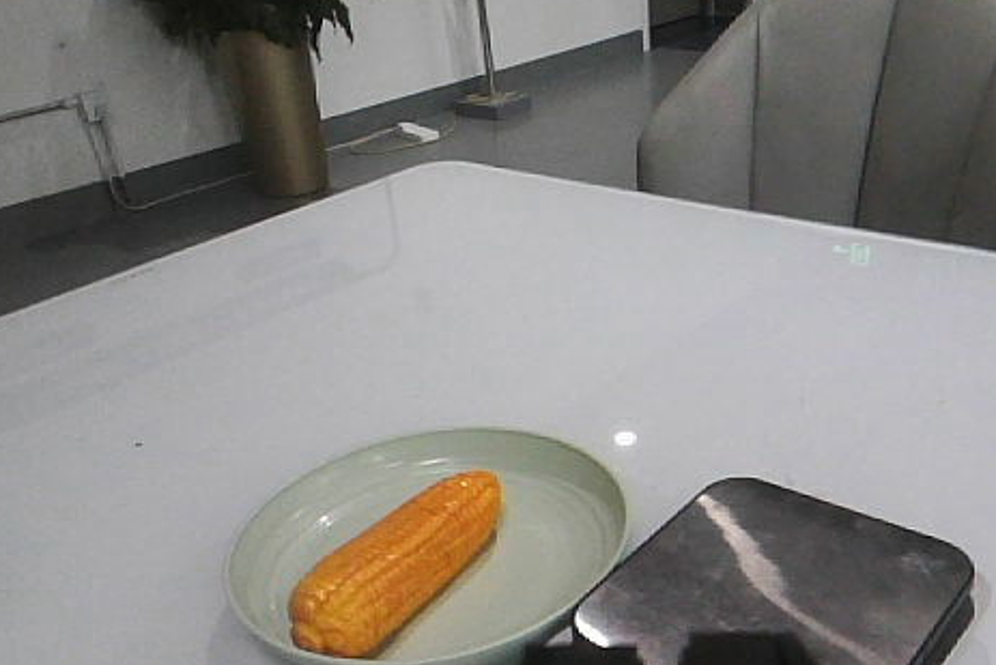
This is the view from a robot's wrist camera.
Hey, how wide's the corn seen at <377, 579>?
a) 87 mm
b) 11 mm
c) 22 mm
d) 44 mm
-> d) 44 mm
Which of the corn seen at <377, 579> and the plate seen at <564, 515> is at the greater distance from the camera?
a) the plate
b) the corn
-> a) the plate
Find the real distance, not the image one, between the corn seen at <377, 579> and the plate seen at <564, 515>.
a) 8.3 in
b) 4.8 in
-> b) 4.8 in
